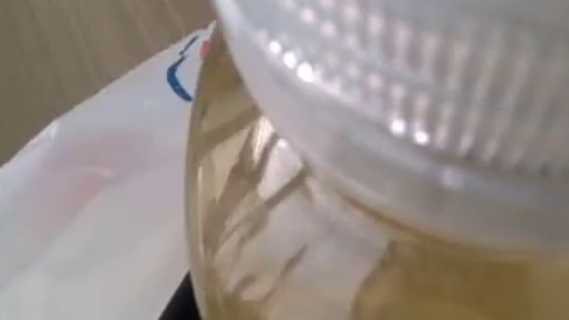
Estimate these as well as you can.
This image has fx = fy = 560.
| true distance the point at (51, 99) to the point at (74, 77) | 1.6cm |
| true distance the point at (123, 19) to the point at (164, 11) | 2.3cm |
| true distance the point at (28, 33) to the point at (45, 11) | 1.8cm |
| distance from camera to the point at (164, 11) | 33.1cm |
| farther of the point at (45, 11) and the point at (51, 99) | the point at (45, 11) |
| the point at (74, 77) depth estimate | 31.3cm |
